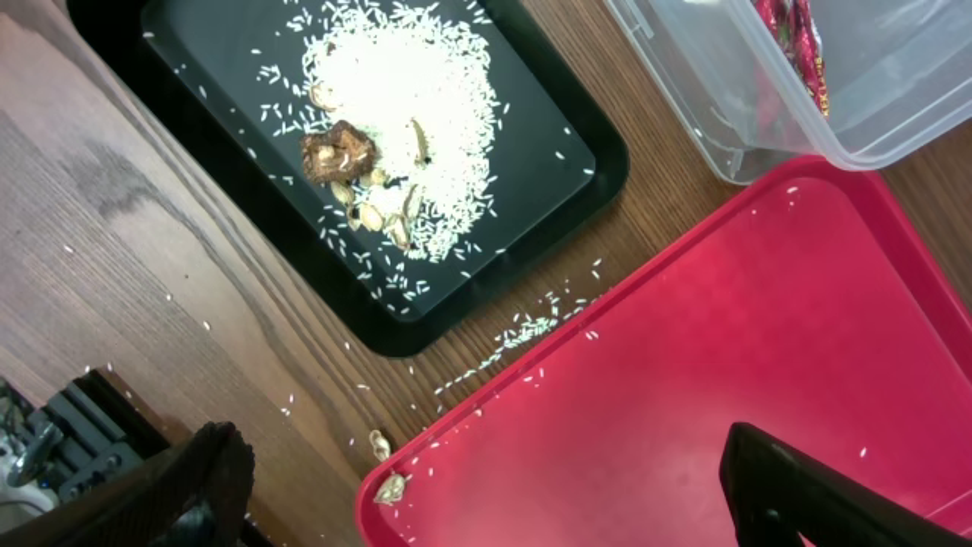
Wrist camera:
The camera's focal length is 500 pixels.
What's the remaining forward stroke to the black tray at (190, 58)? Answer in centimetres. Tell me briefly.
Approximately 25.1 centimetres.
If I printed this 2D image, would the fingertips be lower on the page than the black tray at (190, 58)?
Yes.
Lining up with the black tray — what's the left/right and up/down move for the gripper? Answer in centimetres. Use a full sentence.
17.9 centimetres to the left and 6.0 centimetres up should do it.
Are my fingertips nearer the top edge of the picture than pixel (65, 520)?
Yes.
